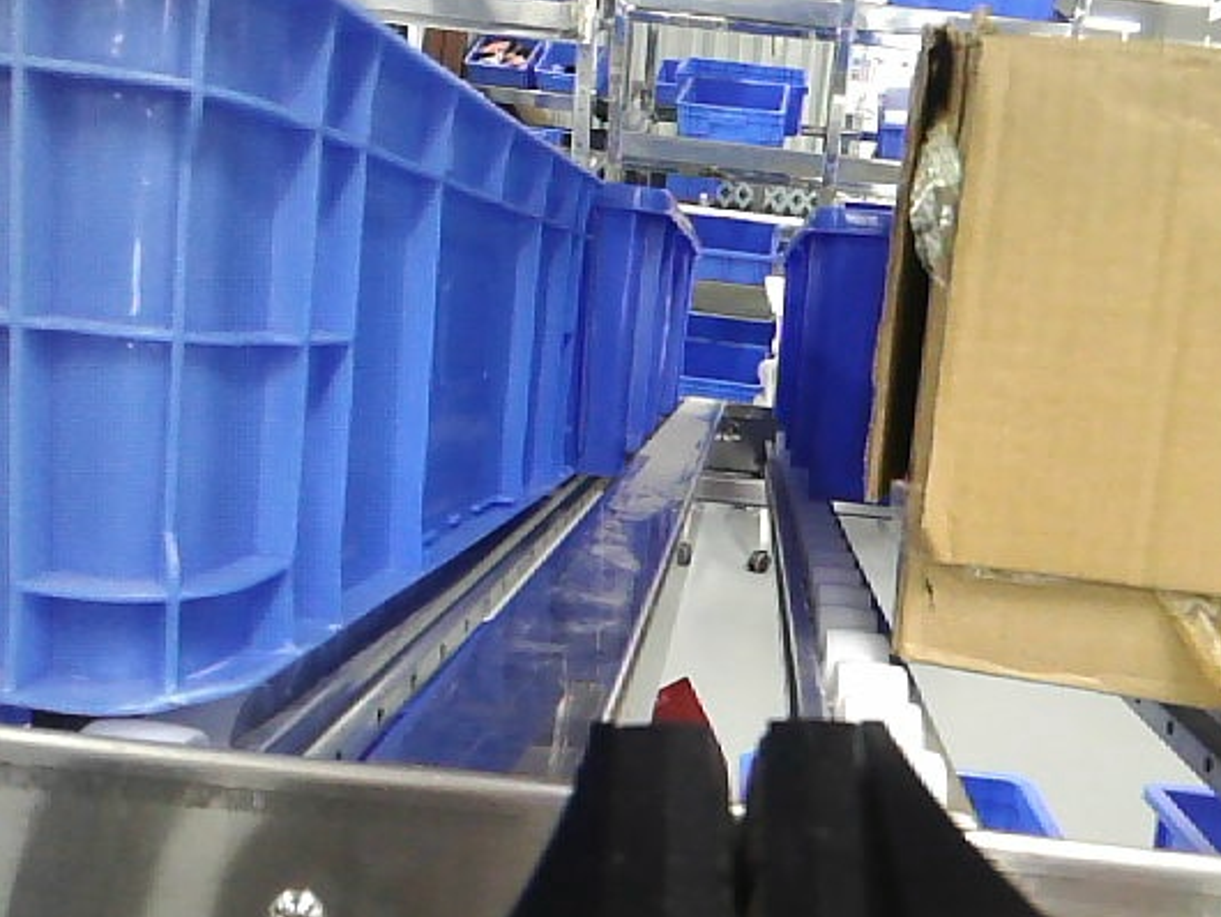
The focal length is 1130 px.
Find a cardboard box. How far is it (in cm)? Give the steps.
Pixel: (1194, 323)
Edge pixels: (1161, 702), (1211, 49)
Size in pixels = √((1211 − 1161)² + (702 − 49)²) = 655 px
Actual size ≈ 19.1 cm
Distance from the camera = focal length × actual size / size in pixels = 1130 × 19.1 / 655 = 33.0 cm
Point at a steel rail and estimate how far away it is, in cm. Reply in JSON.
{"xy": [275, 902], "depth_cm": 18.1}
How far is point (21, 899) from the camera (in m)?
0.182
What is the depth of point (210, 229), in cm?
23.4
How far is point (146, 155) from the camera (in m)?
0.221
